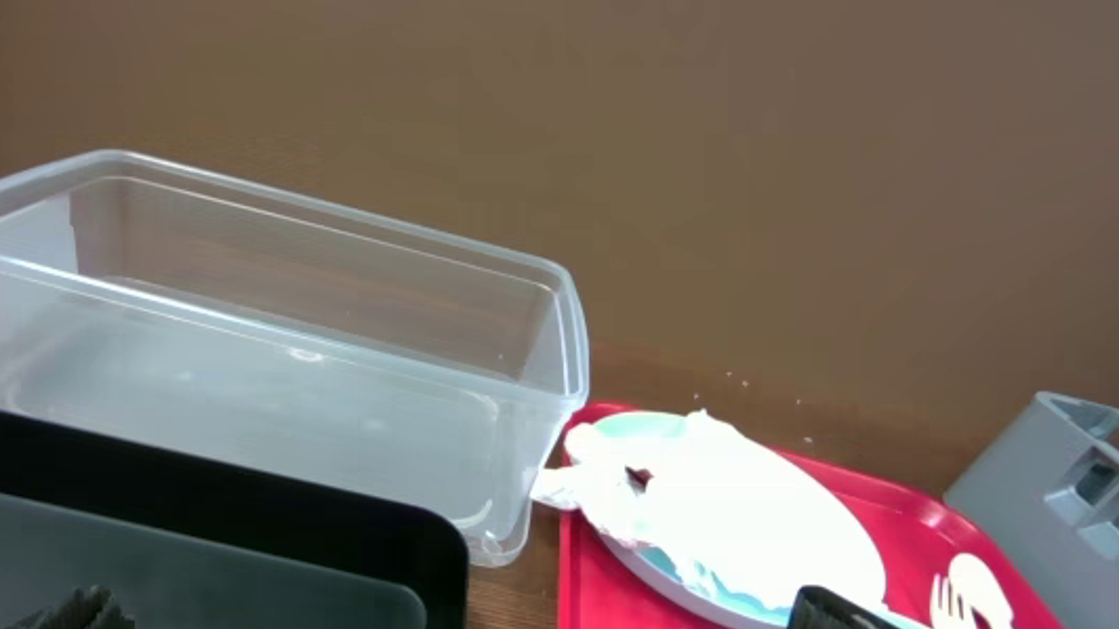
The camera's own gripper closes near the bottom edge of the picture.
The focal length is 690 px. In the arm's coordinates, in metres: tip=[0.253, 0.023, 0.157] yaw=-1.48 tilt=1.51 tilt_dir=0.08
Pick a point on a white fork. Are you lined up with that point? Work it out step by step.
White fork: at (951, 611)
Spot straight below the gripper: below the picture
Gap right in the picture ≈ 0.334 m
Gap up in the picture ≈ 0.210 m
Picture right, in the arm's axes = (cos(yaw), sin(yaw)) = (cos(-1.48), sin(-1.48)) = (0.091, -0.996)
Picture up, in the arm's axes = (-sin(yaw), cos(yaw)) = (0.996, 0.091)
Move = gap right * picture right + gap up * picture up = 0.334 * (0.091, -0.996) + 0.210 * (0.996, 0.091) = (0.240, -0.314) m
Target = tip + move = (0.253, 0.023) + (0.240, -0.314) = (0.493, -0.291) m
Length of the move = sqrt(0.240^2 + (-0.314)^2) = 0.395 m
Lined up (within 0.02 m)? 0.395 >= 0.02, so no
